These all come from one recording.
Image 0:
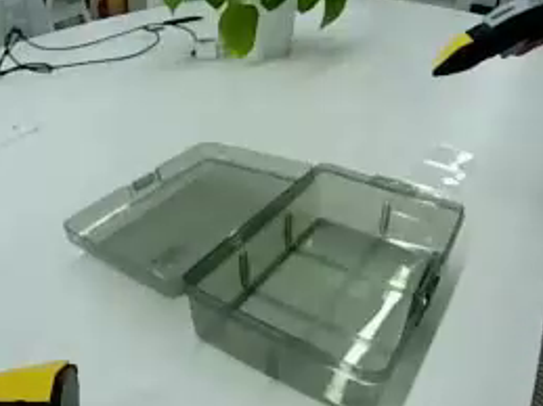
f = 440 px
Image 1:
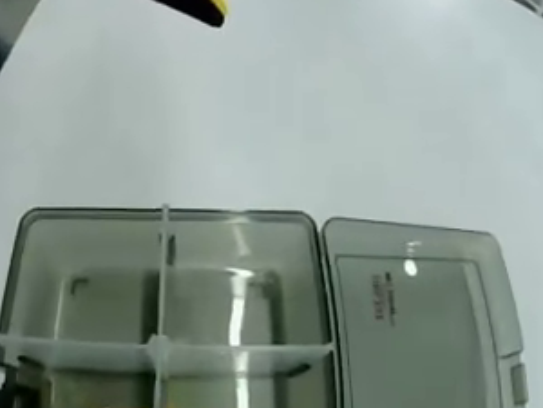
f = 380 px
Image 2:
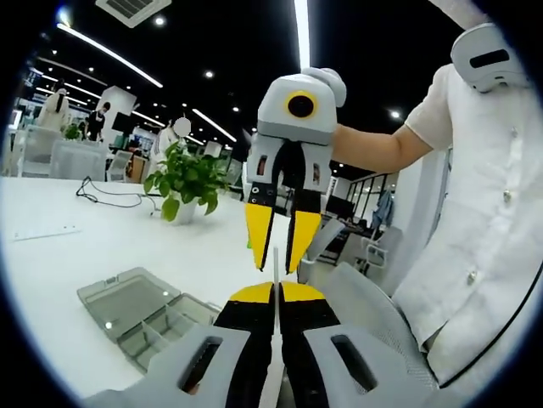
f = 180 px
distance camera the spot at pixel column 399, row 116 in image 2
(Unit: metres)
~2.248m
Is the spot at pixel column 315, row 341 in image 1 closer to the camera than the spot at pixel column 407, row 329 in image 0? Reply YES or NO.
YES
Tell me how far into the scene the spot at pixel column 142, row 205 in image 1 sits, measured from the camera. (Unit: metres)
~0.189m
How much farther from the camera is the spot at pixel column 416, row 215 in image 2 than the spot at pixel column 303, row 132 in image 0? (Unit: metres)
1.140m
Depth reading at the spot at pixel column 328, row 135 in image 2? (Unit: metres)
~0.163m
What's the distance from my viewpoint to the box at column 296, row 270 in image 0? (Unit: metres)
~0.301m
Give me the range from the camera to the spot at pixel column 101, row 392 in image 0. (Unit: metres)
~0.213m
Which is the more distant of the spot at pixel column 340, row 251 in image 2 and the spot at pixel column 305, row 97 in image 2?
the spot at pixel column 340, row 251 in image 2
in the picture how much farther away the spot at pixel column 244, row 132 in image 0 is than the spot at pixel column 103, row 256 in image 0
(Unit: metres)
~0.226m
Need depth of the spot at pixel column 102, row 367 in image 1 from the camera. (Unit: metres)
~0.133m
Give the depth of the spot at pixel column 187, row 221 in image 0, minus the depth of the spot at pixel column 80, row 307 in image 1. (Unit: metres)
0.156m
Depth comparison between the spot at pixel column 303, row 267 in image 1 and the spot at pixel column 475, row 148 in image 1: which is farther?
the spot at pixel column 475, row 148 in image 1
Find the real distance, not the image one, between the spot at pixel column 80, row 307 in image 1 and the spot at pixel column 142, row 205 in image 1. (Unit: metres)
~0.062m
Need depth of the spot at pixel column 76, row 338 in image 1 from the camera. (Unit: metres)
~0.144m
